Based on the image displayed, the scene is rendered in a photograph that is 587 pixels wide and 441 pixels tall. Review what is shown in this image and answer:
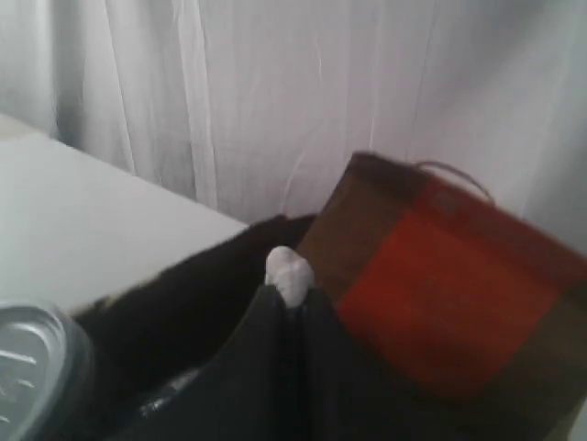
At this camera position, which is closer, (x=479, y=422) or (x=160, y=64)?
(x=479, y=422)

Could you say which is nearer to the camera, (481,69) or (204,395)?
(204,395)

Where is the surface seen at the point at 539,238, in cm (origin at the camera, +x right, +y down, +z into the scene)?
(9.1, 1.0, 16.3)

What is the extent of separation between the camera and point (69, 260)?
0.66 m

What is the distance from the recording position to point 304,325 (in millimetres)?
97

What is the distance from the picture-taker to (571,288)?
0.17 m

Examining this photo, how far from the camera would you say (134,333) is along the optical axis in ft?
0.63

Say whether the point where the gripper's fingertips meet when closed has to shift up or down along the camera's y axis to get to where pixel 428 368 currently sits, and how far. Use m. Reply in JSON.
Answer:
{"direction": "down", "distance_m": 0.033}

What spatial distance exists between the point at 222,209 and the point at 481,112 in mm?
532

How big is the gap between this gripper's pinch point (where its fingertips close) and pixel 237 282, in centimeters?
10.2

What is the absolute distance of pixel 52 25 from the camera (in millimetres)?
982

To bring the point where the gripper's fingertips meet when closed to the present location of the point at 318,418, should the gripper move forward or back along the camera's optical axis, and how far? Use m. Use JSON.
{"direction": "back", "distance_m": 0.054}

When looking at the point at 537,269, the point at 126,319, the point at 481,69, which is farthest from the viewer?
the point at 481,69

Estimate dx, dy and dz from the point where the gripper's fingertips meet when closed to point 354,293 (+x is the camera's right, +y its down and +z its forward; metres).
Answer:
(0.030, 0.004, 0.074)

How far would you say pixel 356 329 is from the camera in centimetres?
19.6

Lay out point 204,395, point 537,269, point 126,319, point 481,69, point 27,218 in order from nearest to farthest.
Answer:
point 204,395 → point 537,269 → point 126,319 → point 481,69 → point 27,218

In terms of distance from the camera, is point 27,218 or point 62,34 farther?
point 62,34

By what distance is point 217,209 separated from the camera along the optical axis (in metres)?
0.93

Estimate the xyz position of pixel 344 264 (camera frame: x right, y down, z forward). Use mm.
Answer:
(25, 24, 195)

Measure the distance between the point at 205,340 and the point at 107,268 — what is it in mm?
480

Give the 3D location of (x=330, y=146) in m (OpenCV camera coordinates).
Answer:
(0.069, -0.096, 0.698)

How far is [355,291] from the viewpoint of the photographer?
194 mm

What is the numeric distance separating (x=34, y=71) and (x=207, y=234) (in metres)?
0.71

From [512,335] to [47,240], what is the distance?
27.22 inches

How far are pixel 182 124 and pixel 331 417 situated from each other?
869 mm

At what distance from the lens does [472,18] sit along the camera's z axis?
51.1 cm

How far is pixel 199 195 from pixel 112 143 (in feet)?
0.89
